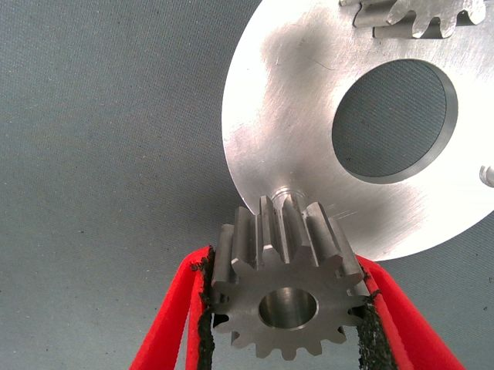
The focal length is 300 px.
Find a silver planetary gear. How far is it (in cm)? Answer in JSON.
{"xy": [289, 285], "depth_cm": 7.3}
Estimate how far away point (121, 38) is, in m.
0.104
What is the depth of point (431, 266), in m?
0.155
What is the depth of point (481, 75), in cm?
10.7
